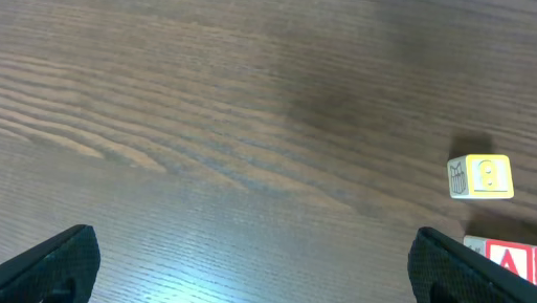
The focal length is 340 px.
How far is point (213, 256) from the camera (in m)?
0.27
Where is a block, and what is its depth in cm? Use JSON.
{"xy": [479, 171], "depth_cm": 23.9}
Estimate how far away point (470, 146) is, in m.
0.27
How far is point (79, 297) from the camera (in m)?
0.09
